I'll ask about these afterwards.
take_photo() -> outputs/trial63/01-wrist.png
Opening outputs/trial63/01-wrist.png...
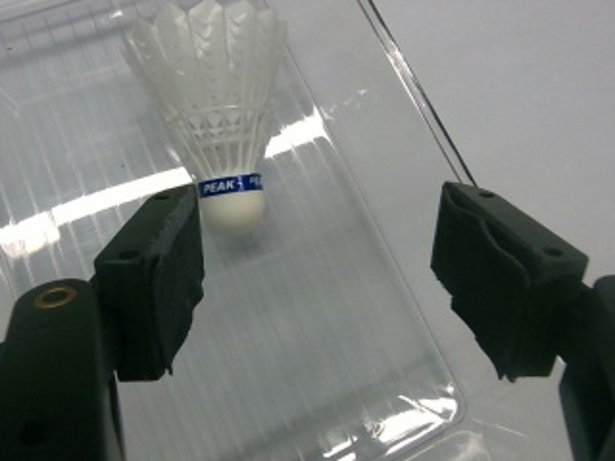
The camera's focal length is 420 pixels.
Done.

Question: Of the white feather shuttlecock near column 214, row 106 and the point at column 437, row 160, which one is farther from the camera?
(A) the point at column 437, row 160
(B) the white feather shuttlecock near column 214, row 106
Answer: A

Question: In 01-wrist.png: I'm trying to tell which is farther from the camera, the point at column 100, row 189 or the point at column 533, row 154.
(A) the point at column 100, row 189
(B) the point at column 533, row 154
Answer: B

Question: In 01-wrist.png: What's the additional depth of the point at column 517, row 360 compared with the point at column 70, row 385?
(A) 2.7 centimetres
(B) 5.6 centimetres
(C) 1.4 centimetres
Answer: A

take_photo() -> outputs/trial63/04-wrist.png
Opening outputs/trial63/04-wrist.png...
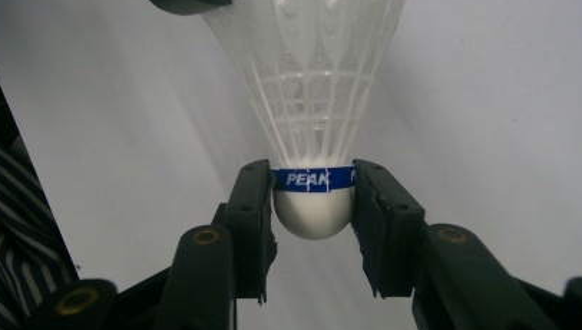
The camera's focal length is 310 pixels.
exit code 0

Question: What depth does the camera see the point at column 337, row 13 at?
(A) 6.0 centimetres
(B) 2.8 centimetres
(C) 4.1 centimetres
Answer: A

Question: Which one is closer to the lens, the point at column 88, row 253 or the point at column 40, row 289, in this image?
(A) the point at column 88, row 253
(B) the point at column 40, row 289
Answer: A

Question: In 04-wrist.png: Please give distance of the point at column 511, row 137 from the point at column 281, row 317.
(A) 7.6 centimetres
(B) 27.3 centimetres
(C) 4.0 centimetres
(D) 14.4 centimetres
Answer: D

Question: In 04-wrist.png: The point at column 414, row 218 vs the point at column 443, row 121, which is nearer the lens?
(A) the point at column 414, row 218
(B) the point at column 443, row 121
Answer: A

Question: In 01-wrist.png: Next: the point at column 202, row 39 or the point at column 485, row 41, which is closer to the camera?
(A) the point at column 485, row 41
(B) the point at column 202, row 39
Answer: B

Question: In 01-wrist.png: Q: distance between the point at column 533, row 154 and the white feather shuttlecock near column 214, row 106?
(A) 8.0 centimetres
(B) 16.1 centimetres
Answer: B

